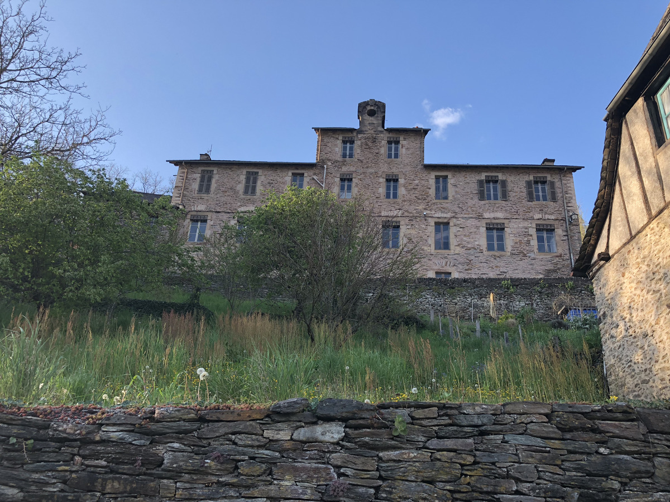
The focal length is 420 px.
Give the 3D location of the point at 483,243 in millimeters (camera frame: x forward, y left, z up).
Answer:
(20906, -7333, 371)

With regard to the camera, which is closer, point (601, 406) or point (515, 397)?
point (601, 406)

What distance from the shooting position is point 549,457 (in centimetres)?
454

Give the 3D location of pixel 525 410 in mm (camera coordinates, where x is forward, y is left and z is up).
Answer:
(4797, -2156, -1809)

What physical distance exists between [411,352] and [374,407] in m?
2.13

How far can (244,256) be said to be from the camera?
1370 cm

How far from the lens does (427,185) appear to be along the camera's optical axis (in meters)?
22.3

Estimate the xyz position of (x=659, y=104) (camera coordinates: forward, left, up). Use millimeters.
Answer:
(5848, -4476, 2020)

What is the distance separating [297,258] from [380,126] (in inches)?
603

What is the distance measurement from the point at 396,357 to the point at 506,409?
7.21ft

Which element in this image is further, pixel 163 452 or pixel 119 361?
pixel 119 361

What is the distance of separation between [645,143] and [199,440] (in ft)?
22.8

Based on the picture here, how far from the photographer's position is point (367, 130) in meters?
23.8

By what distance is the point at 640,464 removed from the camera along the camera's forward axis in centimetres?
448

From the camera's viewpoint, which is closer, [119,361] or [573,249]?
[119,361]

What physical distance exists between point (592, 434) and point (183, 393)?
4.82 meters

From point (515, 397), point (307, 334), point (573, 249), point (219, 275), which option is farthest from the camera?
point (573, 249)

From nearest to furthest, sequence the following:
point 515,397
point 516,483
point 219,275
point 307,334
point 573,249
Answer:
point 516,483 → point 515,397 → point 307,334 → point 219,275 → point 573,249

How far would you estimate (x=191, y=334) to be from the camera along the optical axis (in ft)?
24.7

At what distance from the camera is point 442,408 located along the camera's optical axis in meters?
4.82

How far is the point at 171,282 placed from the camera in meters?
16.5

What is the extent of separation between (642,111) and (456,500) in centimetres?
576

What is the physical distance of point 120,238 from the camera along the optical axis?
34.6 feet
